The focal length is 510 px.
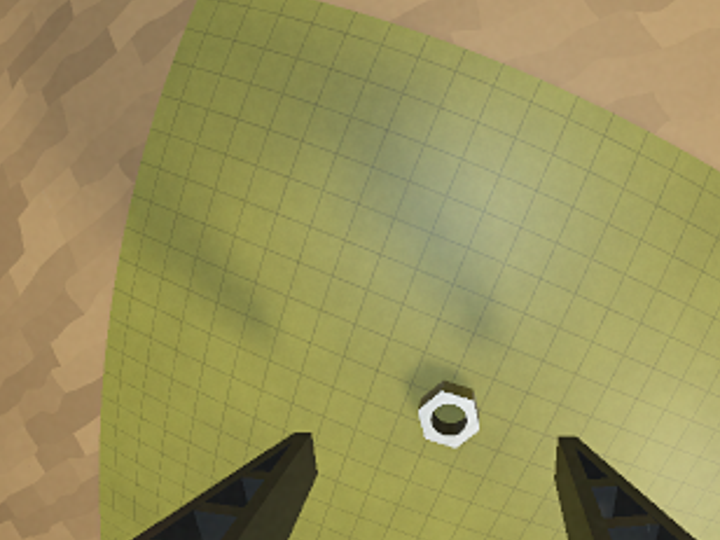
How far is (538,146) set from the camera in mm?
128

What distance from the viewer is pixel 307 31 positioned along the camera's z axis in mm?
136

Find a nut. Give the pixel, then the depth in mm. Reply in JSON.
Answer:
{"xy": [450, 428], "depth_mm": 144}

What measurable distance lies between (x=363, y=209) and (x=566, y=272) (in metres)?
0.059

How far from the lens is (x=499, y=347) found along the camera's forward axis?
0.459 feet

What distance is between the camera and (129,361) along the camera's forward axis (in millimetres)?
169

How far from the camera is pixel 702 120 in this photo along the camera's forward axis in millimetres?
117

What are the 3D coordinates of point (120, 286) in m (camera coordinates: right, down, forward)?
(-0.083, 0.004, 0.165)

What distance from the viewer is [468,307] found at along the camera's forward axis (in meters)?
0.140

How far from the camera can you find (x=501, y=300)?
13.7 cm

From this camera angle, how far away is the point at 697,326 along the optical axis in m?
0.125

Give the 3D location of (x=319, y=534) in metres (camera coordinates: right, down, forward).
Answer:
(-0.018, 0.093, 0.166)
